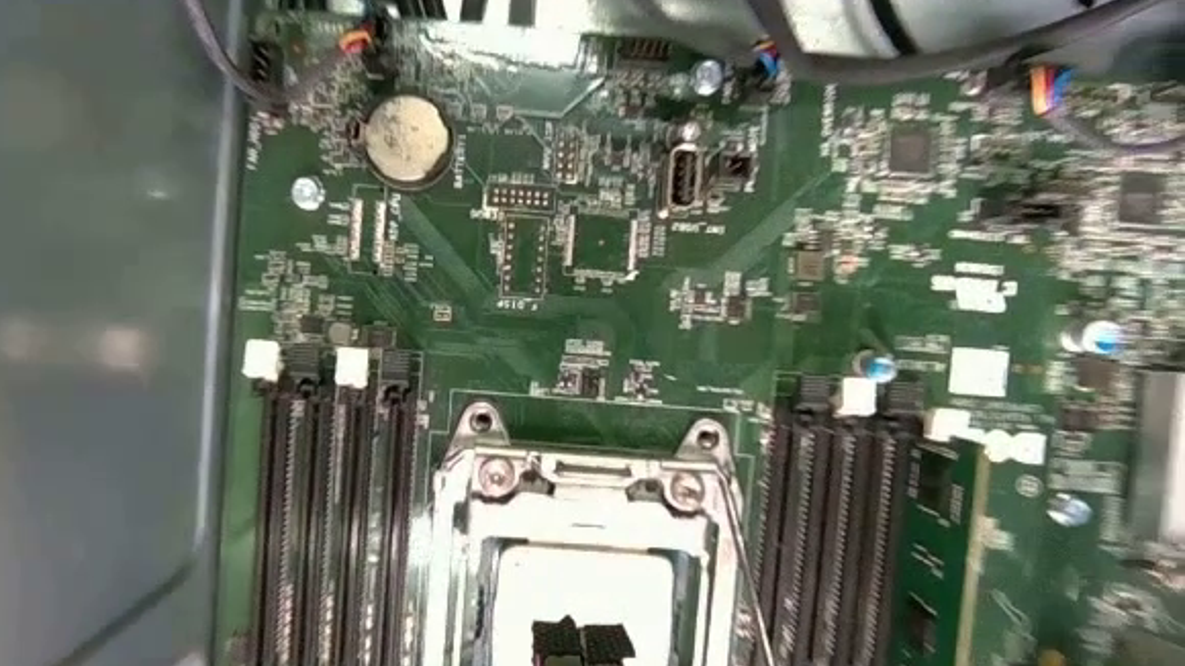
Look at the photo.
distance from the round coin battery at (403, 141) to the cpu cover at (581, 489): 9 cm
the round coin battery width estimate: 2 cm
